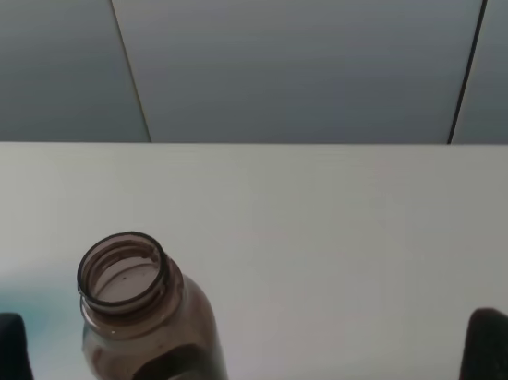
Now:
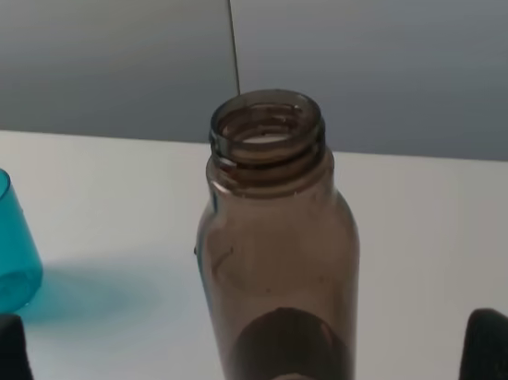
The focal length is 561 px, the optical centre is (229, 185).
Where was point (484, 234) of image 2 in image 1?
[344, 218]
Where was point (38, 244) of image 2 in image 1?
out of view
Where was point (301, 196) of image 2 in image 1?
[158, 325]
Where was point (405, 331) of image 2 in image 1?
[280, 318]
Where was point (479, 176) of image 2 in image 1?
[343, 158]
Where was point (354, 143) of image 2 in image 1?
[243, 111]
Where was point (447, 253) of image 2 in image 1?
[314, 239]
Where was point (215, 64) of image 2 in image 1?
[102, 47]
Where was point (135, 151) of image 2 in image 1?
[32, 153]
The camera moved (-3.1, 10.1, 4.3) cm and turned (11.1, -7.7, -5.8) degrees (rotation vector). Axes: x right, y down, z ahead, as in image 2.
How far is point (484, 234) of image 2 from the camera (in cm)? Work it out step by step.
Match in image 1: (344, 218)
Lens distortion: small
Without the rotation = (344, 218) rotated by (-11.1, 7.7, 5.8) degrees = (421, 350)
Shift in y = 350 - 234 = 116 px
Pixels from centre = 350 - 185 = 165 px
Depth = (focal length × move down - pixels from centre × move ahead) / shift = (561 × 10.1 - 165 × 4.3) / 116 = (5666.1 - 709.5) / 116 = 4956.6 / 116 = 42.7 cm
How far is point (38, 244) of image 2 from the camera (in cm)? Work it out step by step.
Match in image 1: out of view, so can't triangulate
Depth by eye ≈ 46.8 cm
